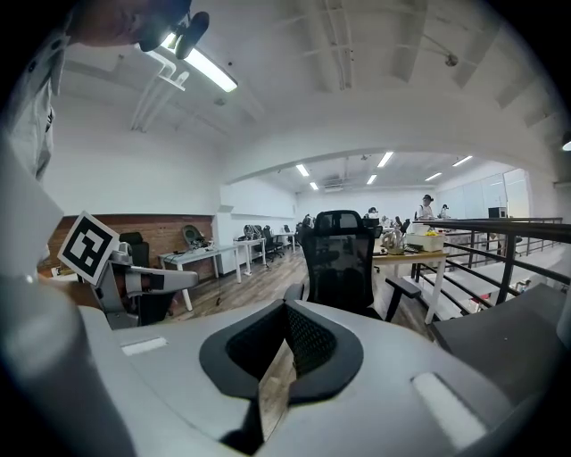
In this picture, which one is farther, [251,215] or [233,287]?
[251,215]

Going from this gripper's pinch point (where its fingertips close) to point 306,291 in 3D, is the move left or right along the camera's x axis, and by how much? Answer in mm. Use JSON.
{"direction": "right", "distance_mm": 343}

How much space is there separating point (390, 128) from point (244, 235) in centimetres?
390.2

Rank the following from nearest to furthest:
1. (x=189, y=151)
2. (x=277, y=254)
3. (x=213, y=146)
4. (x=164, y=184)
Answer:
(x=164, y=184) < (x=189, y=151) < (x=213, y=146) < (x=277, y=254)

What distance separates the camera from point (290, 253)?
4.976 m

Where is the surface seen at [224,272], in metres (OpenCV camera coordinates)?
(-1.385, 0.921, 2.837)

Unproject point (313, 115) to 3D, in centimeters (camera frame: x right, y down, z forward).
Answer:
(48.0, -199.8, 186.9)

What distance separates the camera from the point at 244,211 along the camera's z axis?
142.65 inches

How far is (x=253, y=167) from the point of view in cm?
239.4

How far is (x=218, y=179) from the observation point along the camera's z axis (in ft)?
9.016

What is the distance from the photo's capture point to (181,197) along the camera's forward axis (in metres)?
2.054

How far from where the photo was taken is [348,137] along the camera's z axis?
5.671ft

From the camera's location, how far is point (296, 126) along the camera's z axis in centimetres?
200.7

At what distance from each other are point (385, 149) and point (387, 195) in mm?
4406

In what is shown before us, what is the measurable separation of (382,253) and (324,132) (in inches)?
78.48

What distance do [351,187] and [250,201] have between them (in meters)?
4.424

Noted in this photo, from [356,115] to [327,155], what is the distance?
0.857 m

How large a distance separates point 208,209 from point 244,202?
1.174m

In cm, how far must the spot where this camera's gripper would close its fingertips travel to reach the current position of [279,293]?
217.6

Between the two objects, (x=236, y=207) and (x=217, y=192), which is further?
(x=236, y=207)

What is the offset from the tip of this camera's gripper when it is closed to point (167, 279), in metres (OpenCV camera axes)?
(-0.151, 0.011, 0.034)

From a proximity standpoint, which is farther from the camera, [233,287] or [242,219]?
[242,219]

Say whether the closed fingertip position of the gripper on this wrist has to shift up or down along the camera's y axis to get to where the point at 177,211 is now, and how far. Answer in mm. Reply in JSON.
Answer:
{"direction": "up", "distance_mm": 425}

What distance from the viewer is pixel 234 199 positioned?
3064 millimetres

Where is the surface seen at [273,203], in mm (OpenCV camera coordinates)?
(-464, -1103, 5058)

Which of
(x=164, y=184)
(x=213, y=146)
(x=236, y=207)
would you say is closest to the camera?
(x=164, y=184)

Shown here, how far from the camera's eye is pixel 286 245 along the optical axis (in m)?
5.959
